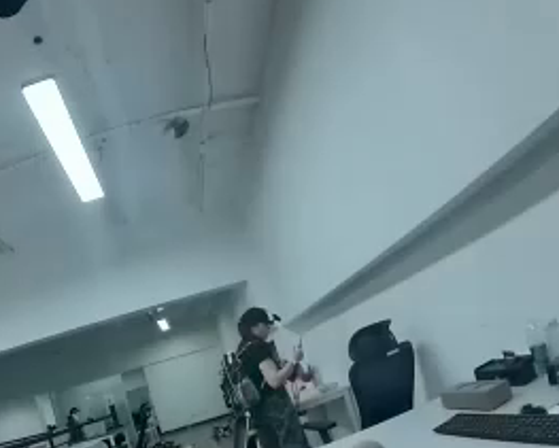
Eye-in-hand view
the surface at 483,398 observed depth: 0.88 m
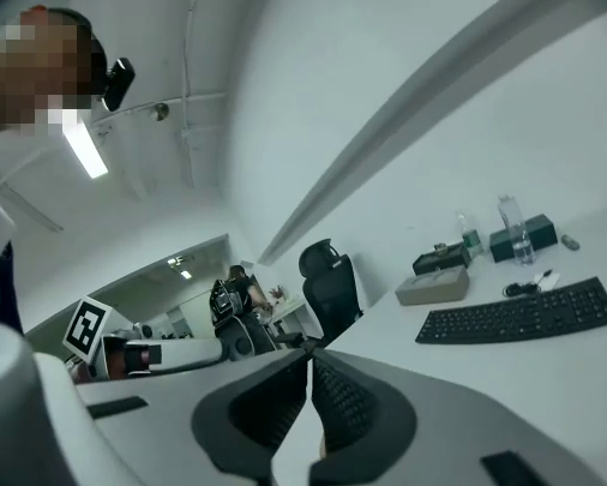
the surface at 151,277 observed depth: 3.18 m
